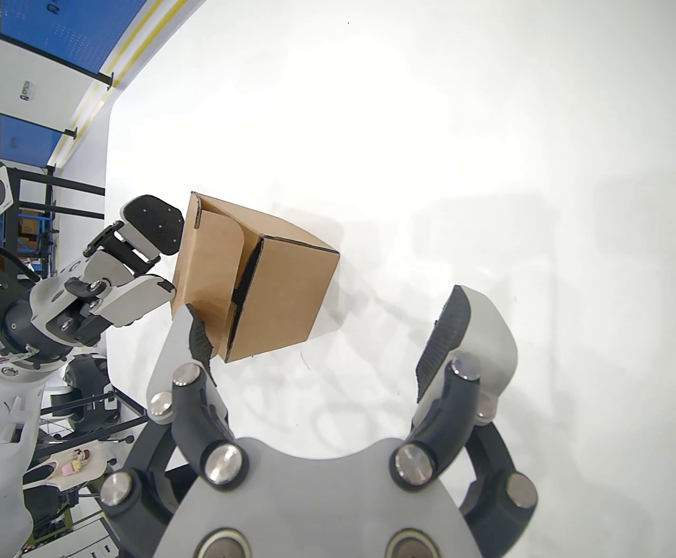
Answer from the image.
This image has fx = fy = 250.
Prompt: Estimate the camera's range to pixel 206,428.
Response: 2.7 in

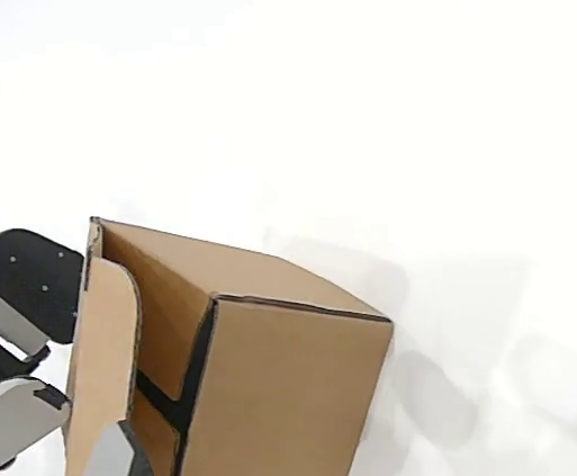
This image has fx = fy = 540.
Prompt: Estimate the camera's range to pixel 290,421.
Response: 7.4 in

